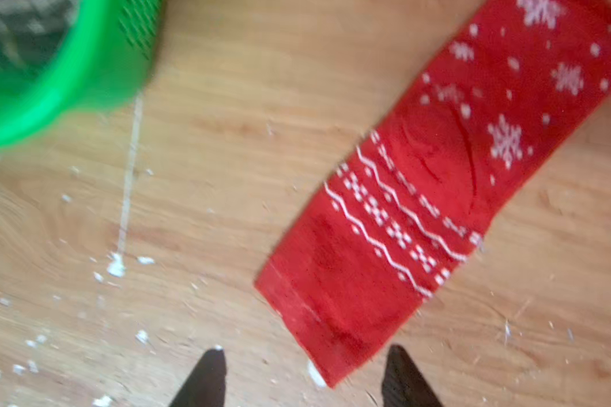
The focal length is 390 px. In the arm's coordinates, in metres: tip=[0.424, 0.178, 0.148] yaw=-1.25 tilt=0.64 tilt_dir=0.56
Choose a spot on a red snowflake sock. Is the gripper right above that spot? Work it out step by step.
Red snowflake sock: pixel (445, 170)
Going straight down, the gripper lands at: (346, 283)
Offset right in the picture ≈ 0.055 m
Offset up in the picture ≈ 0.059 m
Picture right, in the arm's axes = (cos(yaw), sin(yaw)) = (cos(-1.25), sin(-1.25)) = (0.315, -0.949)
Picture up, in the arm's axes = (-sin(yaw), cos(yaw)) = (0.949, 0.315)
Move = offset right · picture right + offset up · picture up = 0.055 · (0.315, -0.949) + 0.059 · (0.949, 0.315) = (0.073, -0.034) m
New position = tip + move = (0.424, 0.178) + (0.073, -0.034) = (0.497, 0.144) m
Distance to move = √(0.073² + (-0.034)²) = 0.081 m
Lined up (within 0.02 m)? 0.081 ≥ 0.02, so no
